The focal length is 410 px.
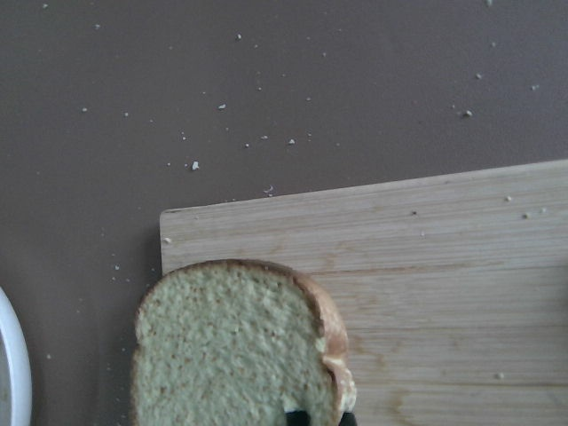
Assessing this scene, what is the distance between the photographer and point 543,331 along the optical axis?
0.532ft

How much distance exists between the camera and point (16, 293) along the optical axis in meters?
0.268

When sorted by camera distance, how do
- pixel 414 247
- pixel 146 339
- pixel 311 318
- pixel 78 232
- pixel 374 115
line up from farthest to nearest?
pixel 78 232 > pixel 374 115 > pixel 414 247 > pixel 146 339 > pixel 311 318

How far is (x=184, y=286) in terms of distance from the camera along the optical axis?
0.508 feet

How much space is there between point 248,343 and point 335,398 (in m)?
0.034

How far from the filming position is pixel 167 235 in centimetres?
21.7

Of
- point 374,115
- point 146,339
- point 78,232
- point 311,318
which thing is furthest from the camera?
point 78,232

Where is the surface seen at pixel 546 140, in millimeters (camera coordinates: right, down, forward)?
(117, -32, 183)

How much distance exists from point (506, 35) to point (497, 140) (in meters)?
0.051

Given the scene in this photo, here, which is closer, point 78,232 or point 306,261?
point 306,261

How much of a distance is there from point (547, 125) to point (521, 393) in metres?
0.116

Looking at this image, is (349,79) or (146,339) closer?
(146,339)

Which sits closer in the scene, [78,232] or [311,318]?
[311,318]

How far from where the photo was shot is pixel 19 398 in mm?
229

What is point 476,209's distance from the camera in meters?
0.174

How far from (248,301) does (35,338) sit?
0.191m

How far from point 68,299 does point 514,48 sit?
28.2 centimetres

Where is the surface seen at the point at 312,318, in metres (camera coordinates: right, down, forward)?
(0.009, 0.035, 0.137)

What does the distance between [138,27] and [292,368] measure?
0.228 m

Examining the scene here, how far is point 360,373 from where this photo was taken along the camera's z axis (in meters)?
0.181

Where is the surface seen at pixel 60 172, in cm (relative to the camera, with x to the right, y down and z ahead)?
(-14.5, -2.5, 26.5)

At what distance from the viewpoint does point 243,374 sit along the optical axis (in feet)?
0.466

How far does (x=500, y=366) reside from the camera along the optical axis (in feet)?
0.543
